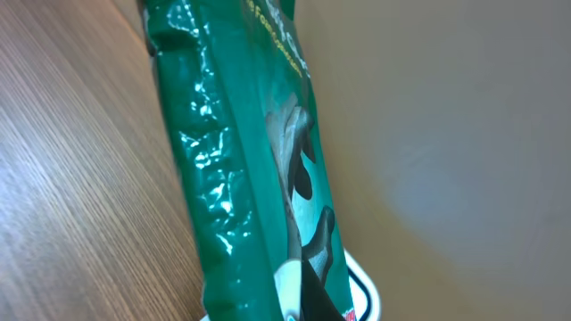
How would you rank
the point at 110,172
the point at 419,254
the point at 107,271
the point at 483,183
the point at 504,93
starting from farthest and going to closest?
1. the point at 110,172
2. the point at 419,254
3. the point at 107,271
4. the point at 483,183
5. the point at 504,93

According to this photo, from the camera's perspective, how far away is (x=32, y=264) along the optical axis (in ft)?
0.631

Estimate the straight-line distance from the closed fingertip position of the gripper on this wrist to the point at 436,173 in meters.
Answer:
0.161

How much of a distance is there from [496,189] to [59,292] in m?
0.297

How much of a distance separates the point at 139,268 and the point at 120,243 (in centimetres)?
2.5

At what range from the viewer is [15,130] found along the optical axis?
23.6cm

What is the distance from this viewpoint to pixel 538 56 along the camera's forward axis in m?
0.156

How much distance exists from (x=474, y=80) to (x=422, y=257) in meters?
0.140

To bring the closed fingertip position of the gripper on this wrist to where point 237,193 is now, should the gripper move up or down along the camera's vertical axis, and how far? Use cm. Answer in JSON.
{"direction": "up", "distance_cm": 2.8}

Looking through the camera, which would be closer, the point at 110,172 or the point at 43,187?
the point at 43,187

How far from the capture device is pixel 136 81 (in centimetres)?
33.6

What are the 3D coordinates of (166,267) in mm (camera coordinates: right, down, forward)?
(-95, 88, 235)

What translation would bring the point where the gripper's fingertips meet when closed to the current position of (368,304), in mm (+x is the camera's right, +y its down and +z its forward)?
(63, 71, 115)

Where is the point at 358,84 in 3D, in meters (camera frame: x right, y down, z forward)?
(0.059, -0.059, 0.225)

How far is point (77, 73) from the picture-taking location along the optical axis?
0.299 metres

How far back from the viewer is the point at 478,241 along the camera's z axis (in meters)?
0.204

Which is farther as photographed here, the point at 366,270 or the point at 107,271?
the point at 366,270

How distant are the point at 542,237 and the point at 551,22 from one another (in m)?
0.126

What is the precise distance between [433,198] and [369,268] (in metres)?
0.096

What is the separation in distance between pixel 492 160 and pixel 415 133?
0.050 metres

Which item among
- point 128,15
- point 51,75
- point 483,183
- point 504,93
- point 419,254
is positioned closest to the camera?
point 504,93

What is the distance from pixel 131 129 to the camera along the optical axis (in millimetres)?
294

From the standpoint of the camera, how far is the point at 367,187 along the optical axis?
0.247 metres

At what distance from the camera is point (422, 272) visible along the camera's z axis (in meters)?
0.237

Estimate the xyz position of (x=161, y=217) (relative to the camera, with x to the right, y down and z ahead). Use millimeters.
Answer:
(-109, 51, 257)

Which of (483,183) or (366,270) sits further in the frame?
(366,270)

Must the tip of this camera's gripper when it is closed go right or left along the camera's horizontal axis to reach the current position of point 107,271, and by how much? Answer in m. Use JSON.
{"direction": "left", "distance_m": 0.129}
